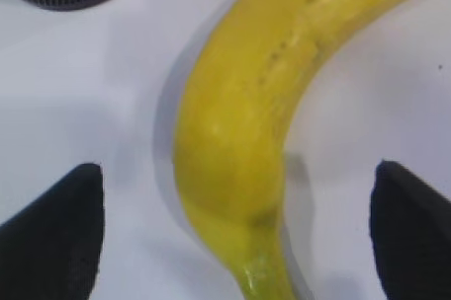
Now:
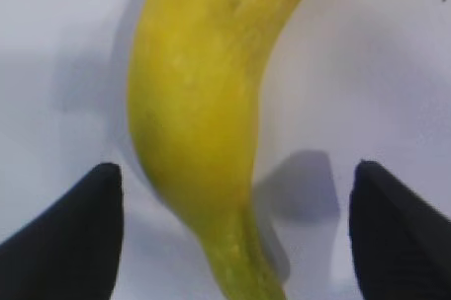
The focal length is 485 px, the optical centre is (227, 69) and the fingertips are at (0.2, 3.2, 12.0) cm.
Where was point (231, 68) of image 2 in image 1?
[260, 133]
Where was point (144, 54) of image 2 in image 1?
[188, 123]
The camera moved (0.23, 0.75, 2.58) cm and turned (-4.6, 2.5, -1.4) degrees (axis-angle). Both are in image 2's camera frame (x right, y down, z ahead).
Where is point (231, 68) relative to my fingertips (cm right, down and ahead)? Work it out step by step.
Match in image 1: (260, 133)
Lens distortion: small
Without the rotation = (260, 133) rotated by (4.6, -2.5, 1.4) degrees = (238, 94)
Parallax in y = 94 - 68 = 26 px
Pixels from centre = 94 - 69 = 25 px
Depth = (focal length * move down - pixels from centre * move ahead) / parallax = (485 * 0.75 - 25 * 2.58) / 26 = (363.75 - 64.5) / 26 = 299.25 / 26 = 11.5 cm
Right of the camera = (x - centre x) * depth / focal length = (231 - 227) * 11.5 / 485 = 0.1 cm
Down from the camera = (y - centre y) * depth / focal length = (68 - 69) * 11.5 / 485 = 0.0 cm
From the fingertips = (right, down, depth) - fingertips = (0.1, 0.0, 11.5) - (0.2, 3.2, 12.0) = (-0.1, -3.2, -0.5) cm
Between the fingers? no
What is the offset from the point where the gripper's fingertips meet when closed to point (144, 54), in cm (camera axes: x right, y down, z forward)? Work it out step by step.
Match in image 1: (188, 123)
Lens distortion: small
Without the rotation = (188, 123) rotated by (4.6, -2.5, 1.4) degrees = (166, 83)
Parallax in y = 83 - 54 = 29 px
Pixels from centre = 83 - 69 = 14 px
Depth = (focal length * move down - pixels from centre * move ahead) / parallax = (485 * 0.75 - 14 * 2.58) / 29 = (363.75 - 36.12) / 29 = 327.63 / 29 = 11.3 cm
Right of the camera = (x - centre x) * depth / focal length = (144 - 227) * 11.3 / 485 = -1.9 cm
Down from the camera = (y - centre y) * depth / focal length = (54 - 69) * 11.3 / 485 = -0.3 cm
From the fingertips = (right, down, depth) - fingertips = (-1.9, -0.3, 11.3) - (0.2, 3.2, 12.0) = (-2.1, -3.5, -0.7) cm
Between the fingers? no
